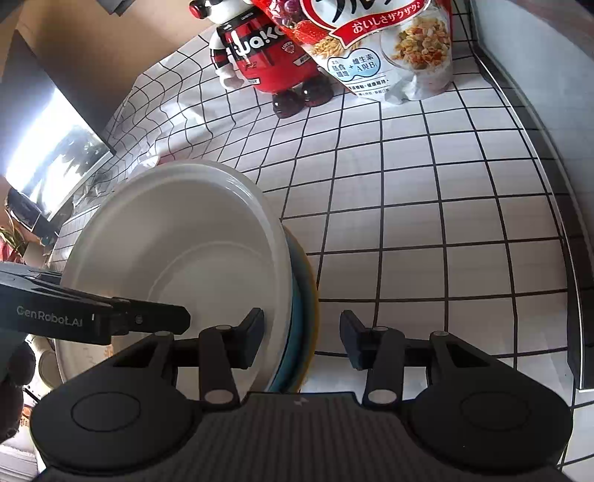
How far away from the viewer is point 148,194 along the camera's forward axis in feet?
0.43

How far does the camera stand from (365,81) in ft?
0.81

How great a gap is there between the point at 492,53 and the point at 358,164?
8.14 inches

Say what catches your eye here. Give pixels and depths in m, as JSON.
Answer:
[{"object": "white bowl", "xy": [178, 252], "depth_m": 0.159}]

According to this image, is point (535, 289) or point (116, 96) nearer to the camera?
point (535, 289)

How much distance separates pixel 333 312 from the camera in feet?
0.64

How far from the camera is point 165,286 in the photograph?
0.16 meters

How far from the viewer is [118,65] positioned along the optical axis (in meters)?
0.38

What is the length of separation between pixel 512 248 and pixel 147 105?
0.62 meters

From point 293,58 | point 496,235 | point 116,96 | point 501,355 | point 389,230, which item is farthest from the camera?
point 116,96

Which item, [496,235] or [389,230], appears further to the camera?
[389,230]

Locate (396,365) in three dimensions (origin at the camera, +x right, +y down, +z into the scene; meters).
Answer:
(0.026, 0.032, 0.068)

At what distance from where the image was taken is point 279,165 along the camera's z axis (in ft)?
1.00

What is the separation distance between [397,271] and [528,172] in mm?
145

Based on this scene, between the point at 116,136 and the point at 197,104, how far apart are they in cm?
27.2

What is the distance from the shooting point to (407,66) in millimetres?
221

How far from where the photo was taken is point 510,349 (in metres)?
0.12

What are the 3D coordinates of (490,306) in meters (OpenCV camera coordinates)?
(0.121, 0.036, 0.144)
